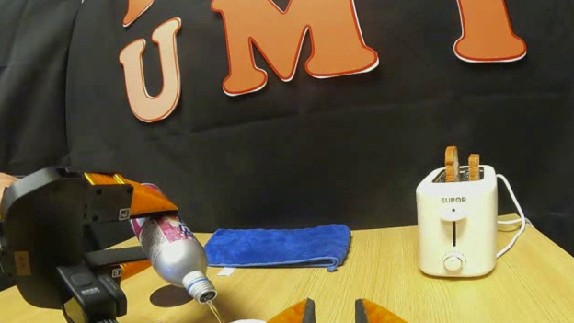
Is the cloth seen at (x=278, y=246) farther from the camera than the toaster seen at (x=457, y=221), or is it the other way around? the cloth
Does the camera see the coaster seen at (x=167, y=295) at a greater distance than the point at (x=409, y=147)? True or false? false
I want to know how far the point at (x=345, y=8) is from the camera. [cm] 54.6cm
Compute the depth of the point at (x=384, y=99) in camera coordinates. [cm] 57.1cm
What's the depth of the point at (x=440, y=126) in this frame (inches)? 21.2in
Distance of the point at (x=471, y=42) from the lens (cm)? 45.7cm
